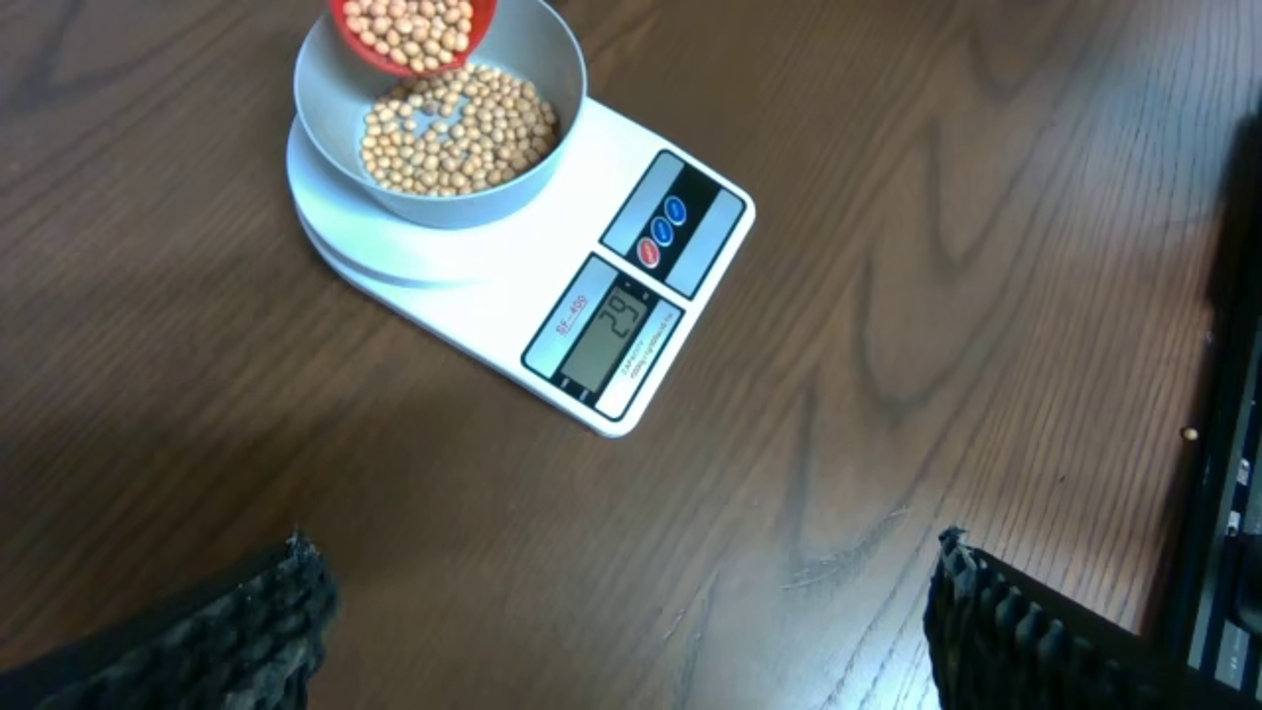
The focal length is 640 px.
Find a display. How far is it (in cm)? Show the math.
Location: (616, 324)
Endpoints: (577, 381), (632, 297)
Span in pixels = sqrt((632 - 577)^2 + (381 - 297)^2) = 100 px
Actual span: about 5.0 cm
Distance = focal length * actual span / span in pixels = 640 * 5.0 / 100 = 32.0 cm
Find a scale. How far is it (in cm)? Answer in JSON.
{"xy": [562, 288], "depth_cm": 31.1}
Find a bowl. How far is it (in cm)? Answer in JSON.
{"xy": [527, 46], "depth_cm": 30.8}
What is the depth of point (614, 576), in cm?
29.3
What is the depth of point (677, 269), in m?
0.33
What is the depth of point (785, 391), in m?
0.33
